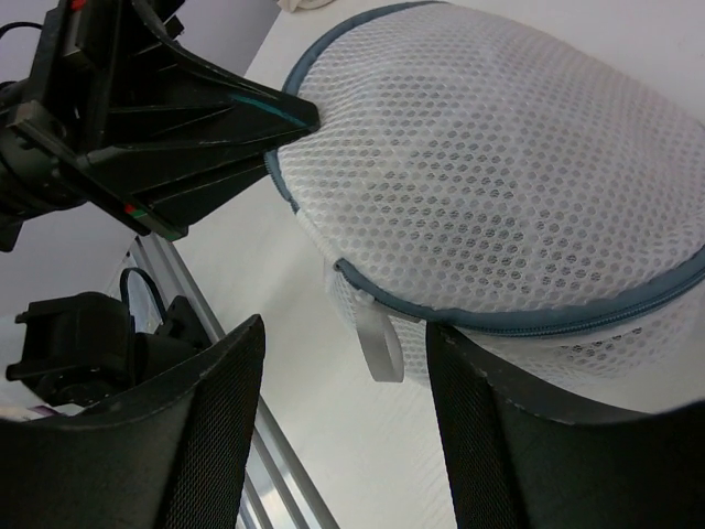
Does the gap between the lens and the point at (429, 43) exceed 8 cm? Yes
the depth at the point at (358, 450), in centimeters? 29.3 cm
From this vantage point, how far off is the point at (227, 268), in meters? 0.468 m
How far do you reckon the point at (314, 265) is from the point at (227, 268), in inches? 5.4 in
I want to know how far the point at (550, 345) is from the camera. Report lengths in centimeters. 12.7 cm
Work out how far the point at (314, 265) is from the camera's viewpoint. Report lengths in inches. 14.8 in
